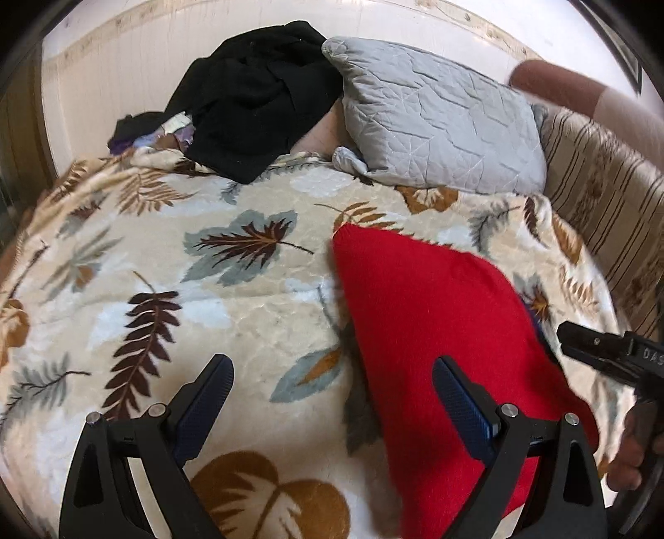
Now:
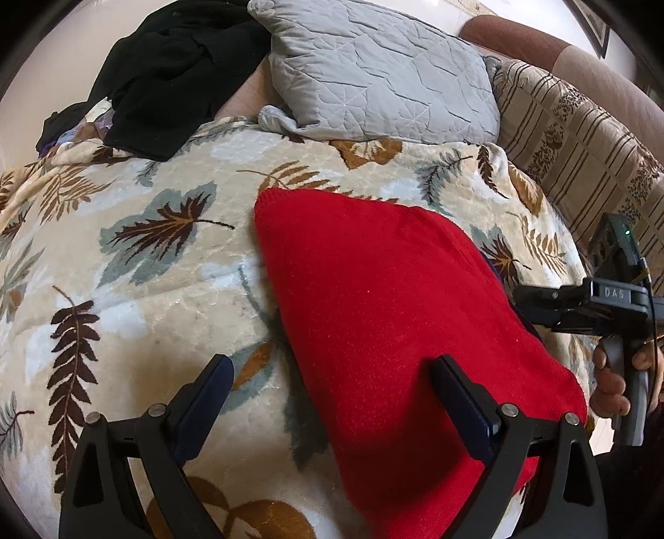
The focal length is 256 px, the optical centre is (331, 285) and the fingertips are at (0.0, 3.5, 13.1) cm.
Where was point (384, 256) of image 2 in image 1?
[443, 290]
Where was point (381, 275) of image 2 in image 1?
[436, 306]
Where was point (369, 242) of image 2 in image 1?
[432, 278]
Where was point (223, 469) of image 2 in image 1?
[281, 447]
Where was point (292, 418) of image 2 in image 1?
[350, 412]
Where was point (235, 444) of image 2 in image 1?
[295, 427]
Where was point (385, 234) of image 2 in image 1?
[441, 273]
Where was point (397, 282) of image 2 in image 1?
[449, 315]
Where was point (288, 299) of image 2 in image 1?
[360, 317]
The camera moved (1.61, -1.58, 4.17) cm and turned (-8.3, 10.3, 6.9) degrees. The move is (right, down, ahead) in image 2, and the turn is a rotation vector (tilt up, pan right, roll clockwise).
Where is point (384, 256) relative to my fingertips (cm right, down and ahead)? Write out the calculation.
Match in image 1: (443, 290)
Lens distortion: too large to triangulate
Depth ≈ 15.5 cm
Right of the camera = (x - centre x) * depth / focal length = (384 - 331) * 15.5 / 256 = 3.2 cm
Down from the camera = (y - centre y) * depth / focal length = (256 - 285) * 15.5 / 256 = -1.8 cm
From the fingertips = (right, down, depth) - fingertips = (3.2, -1.8, 15.5) - (0.0, 3.5, 13.1) = (3.2, -5.3, 2.4) cm
If I closed now, would that point be between the fingertips? no
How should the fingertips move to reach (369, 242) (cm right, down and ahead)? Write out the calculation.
Match in image 1: (432, 278)
Lens distortion: too large to triangulate
Depth ≈ 16.6 cm
Right of the camera ≈ 2.6 cm
Down from the camera ≈ -2.9 cm
From the fingertips = (right, down, depth) - fingertips = (2.6, -2.9, 16.6) - (0.0, 3.5, 13.1) = (2.6, -6.4, 3.5) cm
If I closed now, would that point be between the fingertips? no
